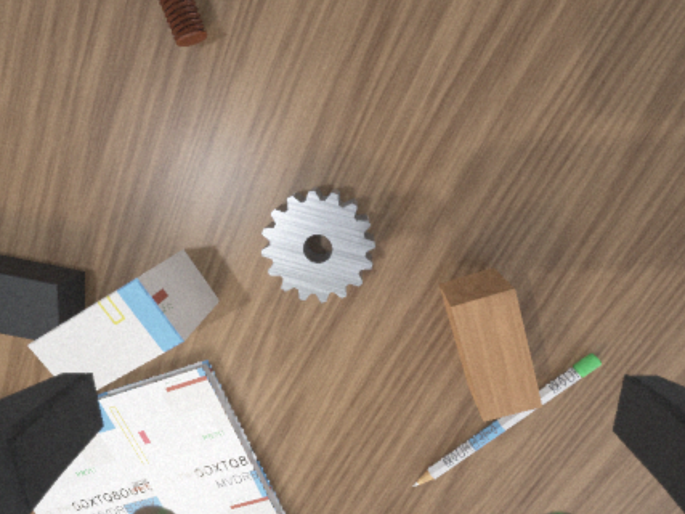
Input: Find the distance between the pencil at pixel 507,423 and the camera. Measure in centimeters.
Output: about 27 cm
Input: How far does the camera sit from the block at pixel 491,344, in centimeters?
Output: about 22 cm
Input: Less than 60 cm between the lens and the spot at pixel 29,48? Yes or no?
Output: yes
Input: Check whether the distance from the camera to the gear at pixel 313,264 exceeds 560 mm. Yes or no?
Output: no
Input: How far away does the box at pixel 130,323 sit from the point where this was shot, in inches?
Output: about 8 in
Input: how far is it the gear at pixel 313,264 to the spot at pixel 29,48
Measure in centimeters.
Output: about 18 cm
